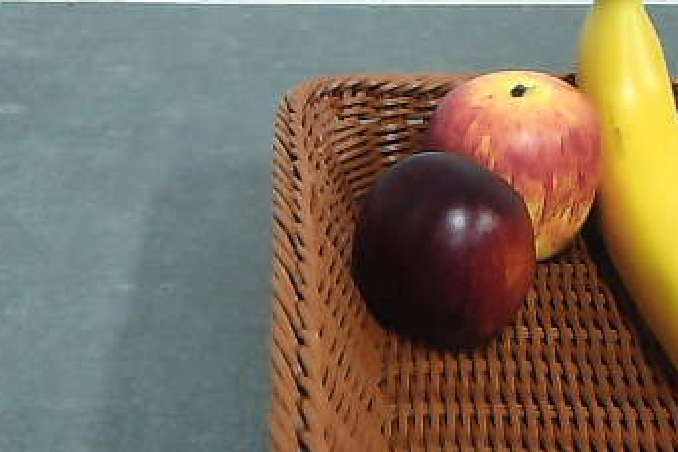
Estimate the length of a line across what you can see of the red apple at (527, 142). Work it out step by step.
Real size ≈ 6.8 cm
Edges: (465, 81), (590, 204)
Apparent size = sqrt((590 - 465)^2 + (204 - 81)^2) = 175 px
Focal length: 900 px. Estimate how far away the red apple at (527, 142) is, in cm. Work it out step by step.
Distance from the camera = focal length * real size / apparent size = 900 * 6.8 / 175 = 35.0 cm
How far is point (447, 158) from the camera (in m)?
0.313
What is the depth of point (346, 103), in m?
0.395
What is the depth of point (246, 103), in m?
0.533
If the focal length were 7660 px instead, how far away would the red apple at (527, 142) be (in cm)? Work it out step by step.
Distance from the camera = focal length * real size / apparent size = 7660 * 6.8 / 175 = 297.6 cm
